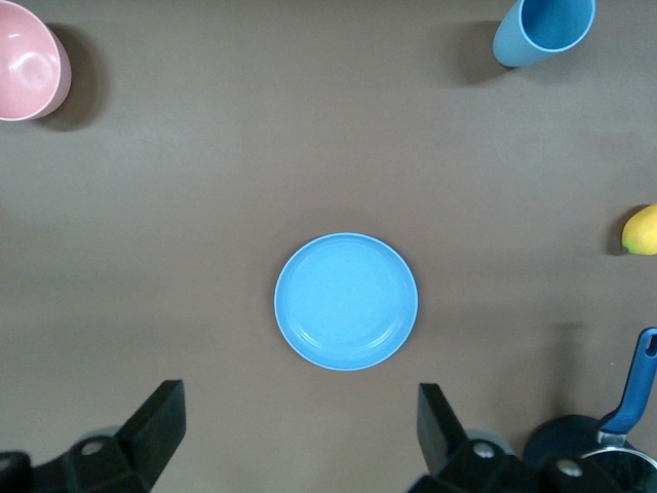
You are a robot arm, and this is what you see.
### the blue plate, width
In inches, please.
7.9 inches.

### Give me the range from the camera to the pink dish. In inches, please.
20.4 inches.

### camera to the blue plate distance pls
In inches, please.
22.3 inches.

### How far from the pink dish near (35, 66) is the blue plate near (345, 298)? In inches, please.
20.3 inches.

